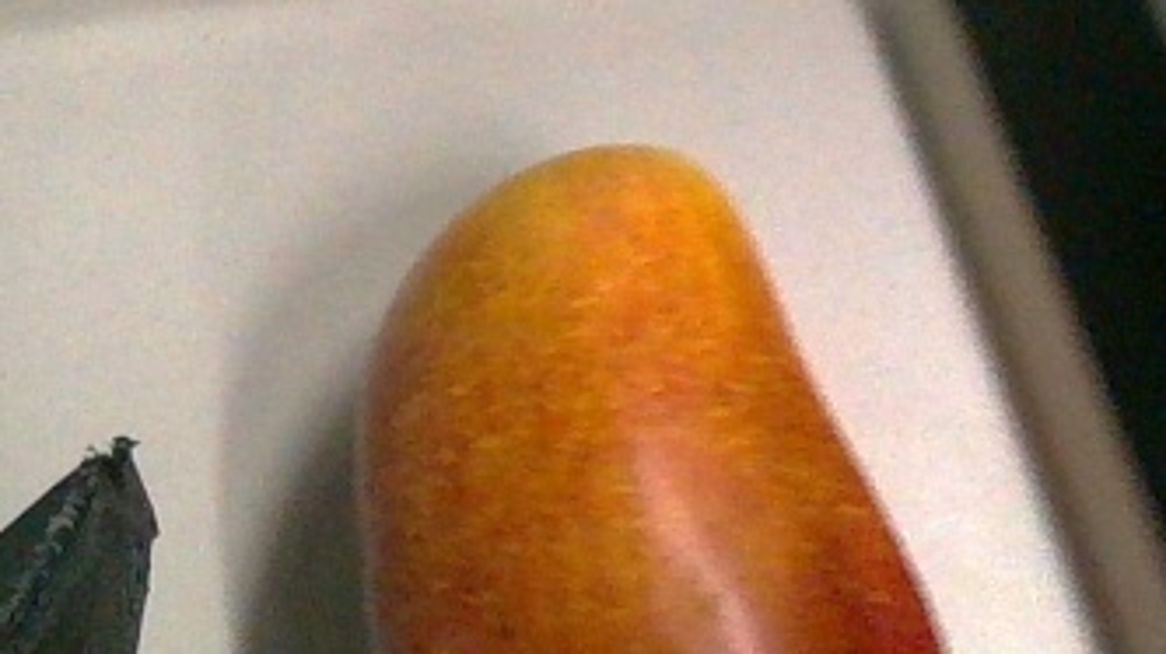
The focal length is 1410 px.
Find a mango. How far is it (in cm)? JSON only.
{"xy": [649, 617], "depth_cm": 13.1}
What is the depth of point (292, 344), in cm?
20.7
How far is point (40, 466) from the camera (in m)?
0.200
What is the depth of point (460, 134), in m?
0.224
